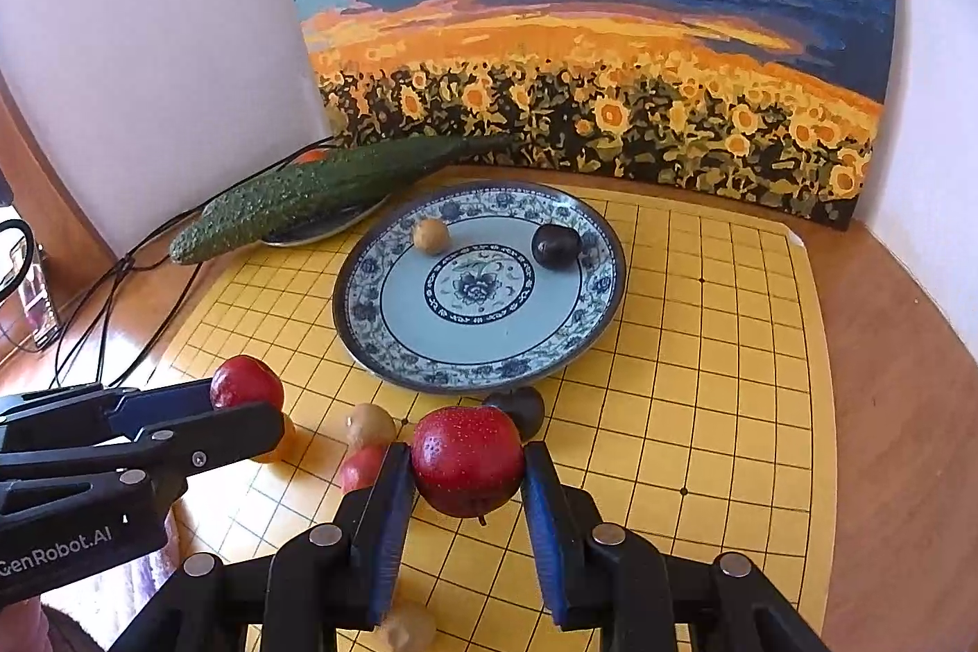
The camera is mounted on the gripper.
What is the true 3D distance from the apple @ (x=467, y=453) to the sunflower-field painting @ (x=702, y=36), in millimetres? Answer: The vector from the apple @ (x=467, y=453) to the sunflower-field painting @ (x=702, y=36) has a length of 299 mm.
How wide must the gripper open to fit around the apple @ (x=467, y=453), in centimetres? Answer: The apple @ (x=467, y=453) is approximately 2.9 cm in width.
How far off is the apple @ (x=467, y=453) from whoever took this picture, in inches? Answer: The distance between the lens and the apple @ (x=467, y=453) is 4.1 in.
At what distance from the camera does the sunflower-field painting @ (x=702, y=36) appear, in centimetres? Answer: Measured from the camera, the sunflower-field painting @ (x=702, y=36) is 20.0 cm away.
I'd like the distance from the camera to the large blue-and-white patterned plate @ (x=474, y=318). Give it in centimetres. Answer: The distance between the lens and the large blue-and-white patterned plate @ (x=474, y=318) is 24.3 cm.
